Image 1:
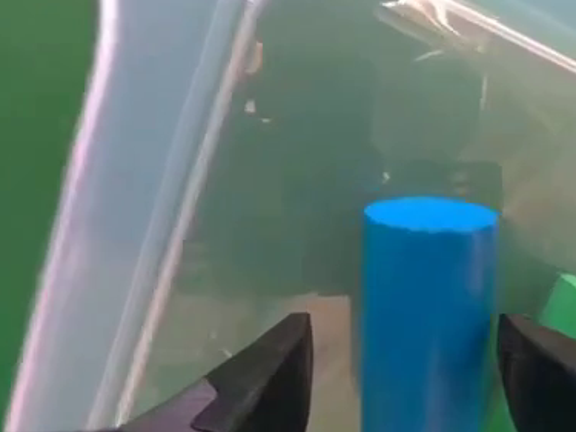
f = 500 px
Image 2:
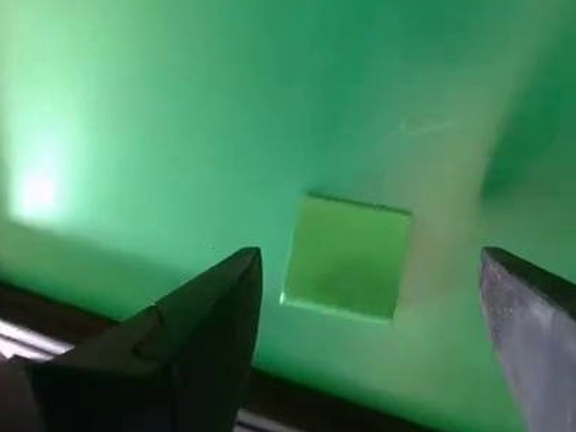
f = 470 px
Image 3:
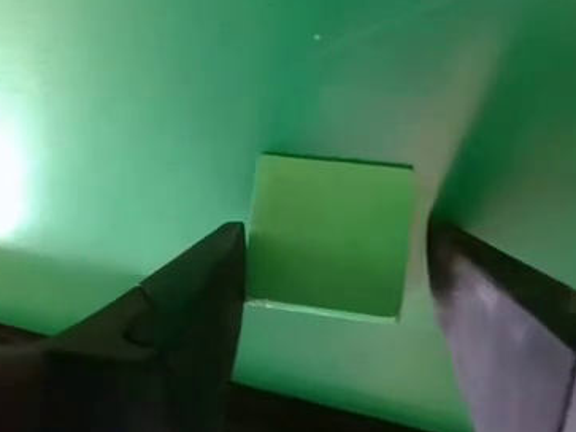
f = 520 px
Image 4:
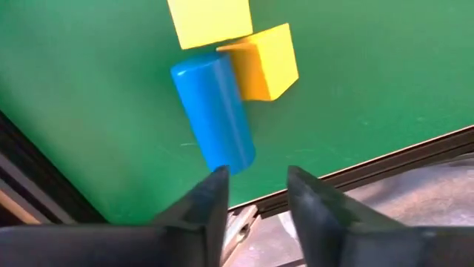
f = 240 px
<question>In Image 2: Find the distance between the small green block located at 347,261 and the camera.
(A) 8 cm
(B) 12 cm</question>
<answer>(B) 12 cm</answer>
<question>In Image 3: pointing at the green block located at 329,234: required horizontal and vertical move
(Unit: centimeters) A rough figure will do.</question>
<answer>0 cm to the left, 1 cm up</answer>
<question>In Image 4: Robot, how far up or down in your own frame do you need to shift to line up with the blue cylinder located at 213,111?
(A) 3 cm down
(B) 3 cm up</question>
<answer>(B) 3 cm up</answer>
